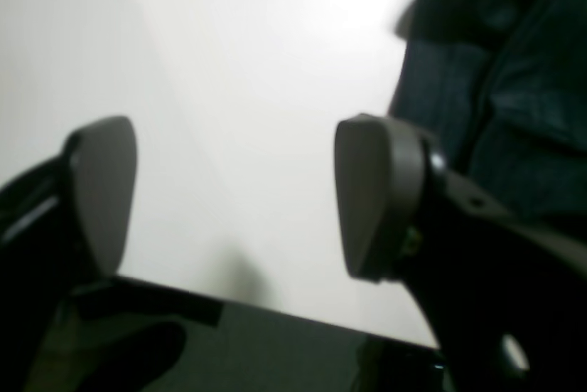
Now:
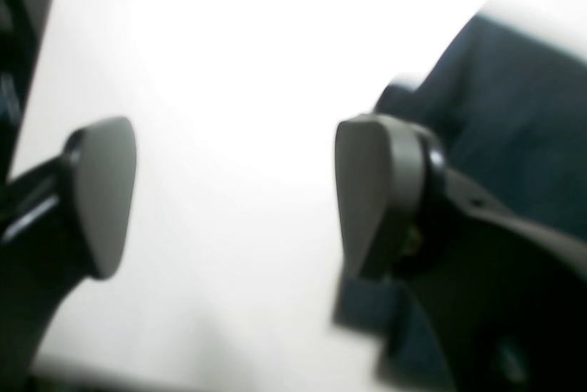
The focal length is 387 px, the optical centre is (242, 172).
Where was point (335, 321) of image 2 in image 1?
hidden
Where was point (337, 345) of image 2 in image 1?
hidden
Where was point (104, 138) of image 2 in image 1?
on the gripper
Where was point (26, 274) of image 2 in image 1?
on the gripper
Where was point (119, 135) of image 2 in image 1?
on the gripper
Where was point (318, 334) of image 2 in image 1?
hidden
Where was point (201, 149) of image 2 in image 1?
out of view
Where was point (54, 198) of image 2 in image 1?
on the gripper
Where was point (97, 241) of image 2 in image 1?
on the gripper
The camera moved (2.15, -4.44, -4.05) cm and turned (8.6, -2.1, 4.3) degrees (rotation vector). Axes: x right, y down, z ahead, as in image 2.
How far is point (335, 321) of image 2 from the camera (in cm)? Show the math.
Same point in image 1: hidden, so can't triangulate
Depth ≈ 21.4 cm
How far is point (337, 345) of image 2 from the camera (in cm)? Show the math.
Same point in image 1: hidden, so can't triangulate
Depth ≈ 21.2 cm
